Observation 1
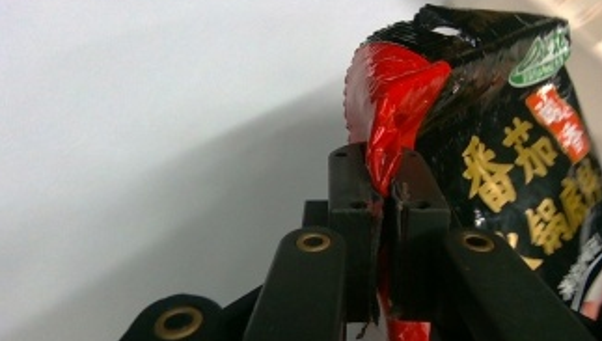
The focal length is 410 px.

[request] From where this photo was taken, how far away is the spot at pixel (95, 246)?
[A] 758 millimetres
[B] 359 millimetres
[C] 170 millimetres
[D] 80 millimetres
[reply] C
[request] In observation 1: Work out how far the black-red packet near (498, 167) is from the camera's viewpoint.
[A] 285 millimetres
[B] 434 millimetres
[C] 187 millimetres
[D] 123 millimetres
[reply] D
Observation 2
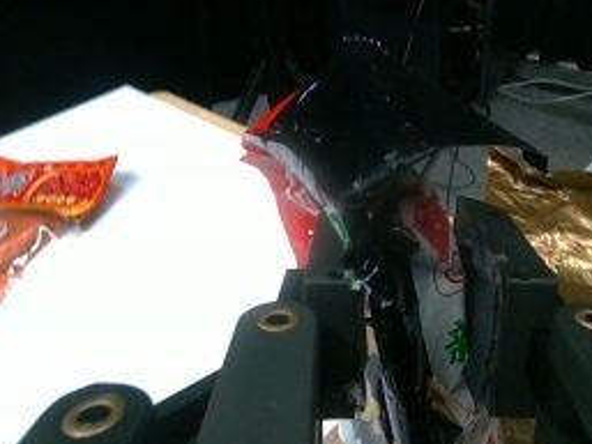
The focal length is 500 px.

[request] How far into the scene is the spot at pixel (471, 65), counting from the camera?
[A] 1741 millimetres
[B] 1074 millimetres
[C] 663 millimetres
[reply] A
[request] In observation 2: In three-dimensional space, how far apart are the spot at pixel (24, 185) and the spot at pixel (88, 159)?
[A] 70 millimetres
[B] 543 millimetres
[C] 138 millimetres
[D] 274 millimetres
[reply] A
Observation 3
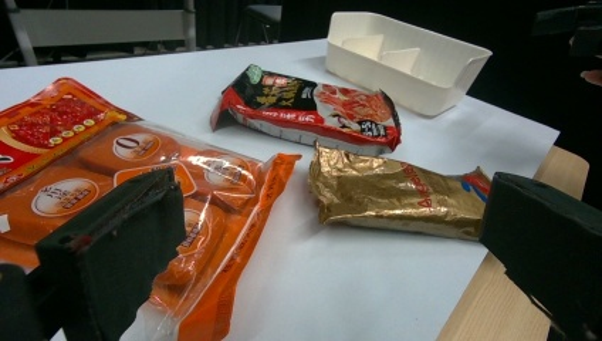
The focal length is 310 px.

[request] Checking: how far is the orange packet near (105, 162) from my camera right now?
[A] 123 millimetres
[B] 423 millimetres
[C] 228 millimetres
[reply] C
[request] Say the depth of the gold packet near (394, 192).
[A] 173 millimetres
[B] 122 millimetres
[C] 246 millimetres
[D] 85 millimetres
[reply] C
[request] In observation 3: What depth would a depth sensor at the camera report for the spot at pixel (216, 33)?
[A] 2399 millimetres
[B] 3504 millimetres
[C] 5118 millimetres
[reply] A
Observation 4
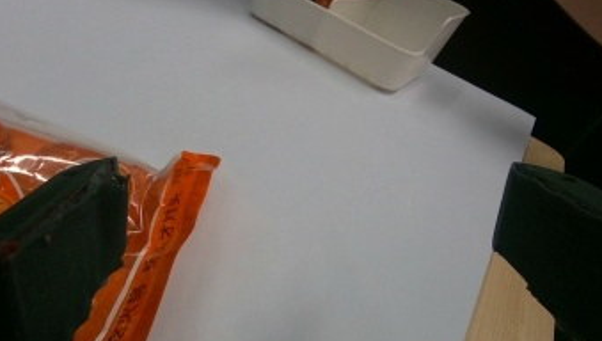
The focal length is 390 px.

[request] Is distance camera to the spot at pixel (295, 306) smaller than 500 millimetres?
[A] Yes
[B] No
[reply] A
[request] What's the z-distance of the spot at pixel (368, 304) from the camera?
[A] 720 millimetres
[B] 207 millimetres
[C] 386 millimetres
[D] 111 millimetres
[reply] B
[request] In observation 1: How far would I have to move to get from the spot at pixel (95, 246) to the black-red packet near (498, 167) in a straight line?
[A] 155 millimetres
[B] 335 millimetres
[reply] A
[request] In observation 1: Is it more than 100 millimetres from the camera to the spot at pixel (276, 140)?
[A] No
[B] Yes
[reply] B
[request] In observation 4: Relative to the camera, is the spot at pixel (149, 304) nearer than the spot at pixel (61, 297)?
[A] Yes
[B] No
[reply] B
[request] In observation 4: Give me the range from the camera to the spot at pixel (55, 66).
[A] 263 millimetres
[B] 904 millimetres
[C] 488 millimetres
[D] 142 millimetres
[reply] A
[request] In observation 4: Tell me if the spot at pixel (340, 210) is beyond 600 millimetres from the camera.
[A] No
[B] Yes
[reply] A
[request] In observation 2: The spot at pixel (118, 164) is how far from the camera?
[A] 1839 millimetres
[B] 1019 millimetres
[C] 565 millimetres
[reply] C
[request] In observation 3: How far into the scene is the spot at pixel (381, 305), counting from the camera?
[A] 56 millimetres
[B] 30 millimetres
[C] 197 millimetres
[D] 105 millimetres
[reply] C
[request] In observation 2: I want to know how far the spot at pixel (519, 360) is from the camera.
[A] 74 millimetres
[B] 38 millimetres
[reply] A
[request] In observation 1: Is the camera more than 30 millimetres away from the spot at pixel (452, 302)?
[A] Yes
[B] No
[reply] A
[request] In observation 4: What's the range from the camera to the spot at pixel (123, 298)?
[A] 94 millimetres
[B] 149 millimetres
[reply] B
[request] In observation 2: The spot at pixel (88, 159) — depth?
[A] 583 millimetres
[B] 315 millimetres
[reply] A
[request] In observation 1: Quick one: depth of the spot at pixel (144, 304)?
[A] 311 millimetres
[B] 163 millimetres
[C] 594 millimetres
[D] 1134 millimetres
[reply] B
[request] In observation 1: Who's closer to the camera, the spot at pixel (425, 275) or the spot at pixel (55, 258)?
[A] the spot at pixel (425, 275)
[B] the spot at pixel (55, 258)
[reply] A
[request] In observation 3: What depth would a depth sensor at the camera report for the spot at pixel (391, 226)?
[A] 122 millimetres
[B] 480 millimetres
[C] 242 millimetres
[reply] C
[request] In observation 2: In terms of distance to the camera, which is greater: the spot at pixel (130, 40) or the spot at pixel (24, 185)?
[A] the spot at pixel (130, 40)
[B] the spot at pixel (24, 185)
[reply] A
